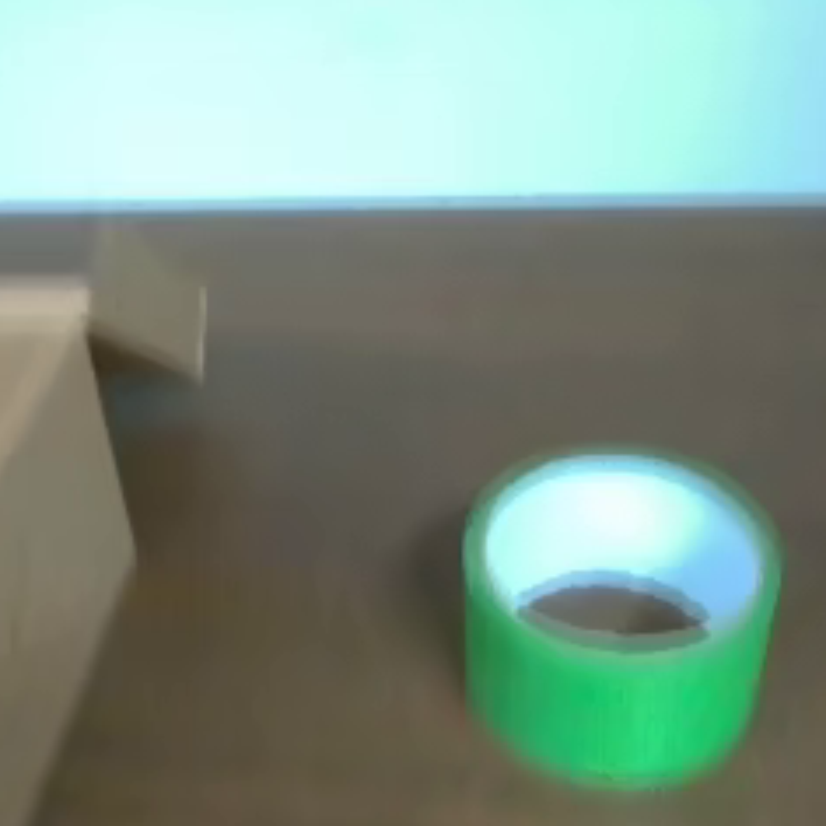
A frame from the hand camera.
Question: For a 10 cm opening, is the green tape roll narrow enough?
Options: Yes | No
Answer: Yes

